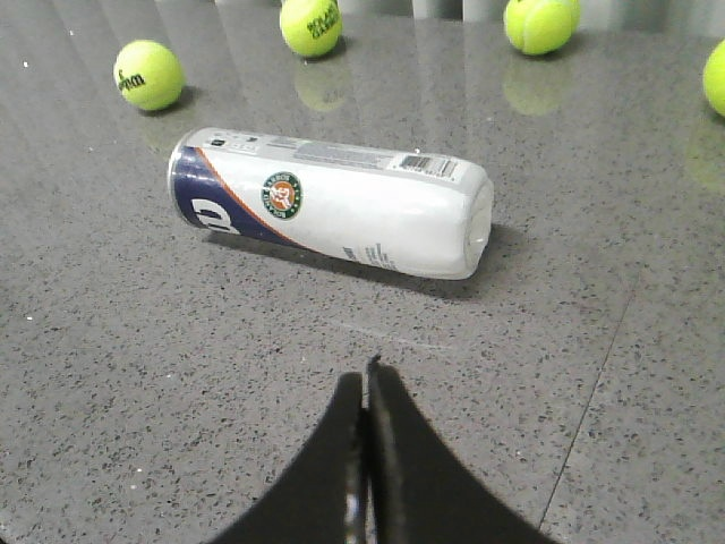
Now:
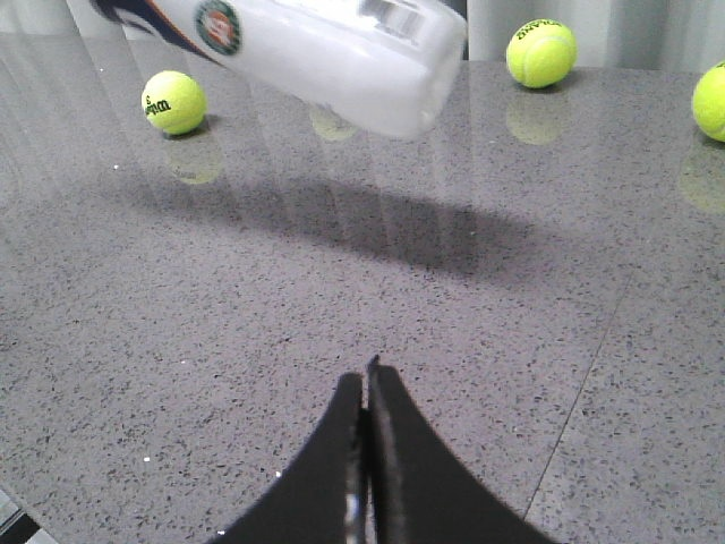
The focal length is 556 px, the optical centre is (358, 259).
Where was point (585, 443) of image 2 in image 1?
[592, 469]
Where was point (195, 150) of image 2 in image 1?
[174, 128]
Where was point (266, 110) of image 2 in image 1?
[249, 81]
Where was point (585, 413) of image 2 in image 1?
[591, 434]
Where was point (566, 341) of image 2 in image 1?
[571, 352]
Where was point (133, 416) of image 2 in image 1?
[117, 438]
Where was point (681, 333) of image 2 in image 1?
[691, 342]
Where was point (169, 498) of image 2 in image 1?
[158, 530]
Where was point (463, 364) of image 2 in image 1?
[463, 378]
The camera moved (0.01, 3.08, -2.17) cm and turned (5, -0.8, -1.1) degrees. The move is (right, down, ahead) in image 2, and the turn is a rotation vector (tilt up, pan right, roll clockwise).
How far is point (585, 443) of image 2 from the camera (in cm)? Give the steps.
Same point in image 1: (592, 469)
Lens distortion: small
Without the rotation = (592, 469) rotated by (-5, 0.8, 1.1) degrees = (606, 533)
Disparity in y = 533 - 443 = 90 px
Pixels from centre = 533 - 259 = 274 px
Depth = (focal length * move down - pixels from centre * move ahead) / disparity = (556 * 3.08 - 274 * (-2.17)) / 90 = (1712.48 - (-594.58)) / 90 = 2307.06 / 90 = 25.6 cm
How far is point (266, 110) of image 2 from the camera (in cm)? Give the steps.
Same point in image 1: (249, 81)
Lens distortion: small
Without the rotation = (249, 81) rotated by (-5, 0.8, 1.1) degrees = (262, 132)
Disparity in y = 132 - 110 = 22 px
Pixels from centre = 132 - 259 = -127 px
Depth = (focal length * move down - pixels from centre * move ahead) / disparity = (556 * 3.08 - (-127) * (-2.17)) / 22 = (1712.48 - 275.59) / 22 = 1436.89 / 22 = 65.3 cm
